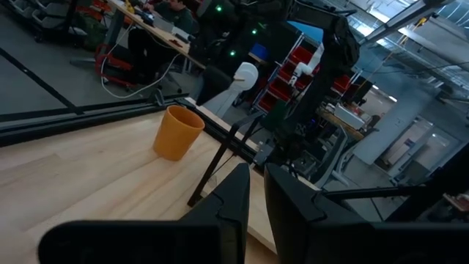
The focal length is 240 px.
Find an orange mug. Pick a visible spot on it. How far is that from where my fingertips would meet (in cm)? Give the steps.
Where the fingertips would meet: pixel (258, 175), depth: about 11.0 cm
Orange mug: pixel (183, 125), depth: about 47.8 cm
Ahead = object depth - fingertip depth = 47.8 - 11.0 = 36.8 cm
Right of the fingertips: about -11.6 cm
Down from the fingertips: about -3.8 cm
Total distance = sqrt(ahead^2 + right^2 + down^2) = sqrt(36.8^2 + (-11.6)^2 + (-3.8)^2) = 38.8 cm
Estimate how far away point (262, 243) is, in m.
0.457
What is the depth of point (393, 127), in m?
4.421
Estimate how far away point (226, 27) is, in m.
0.456
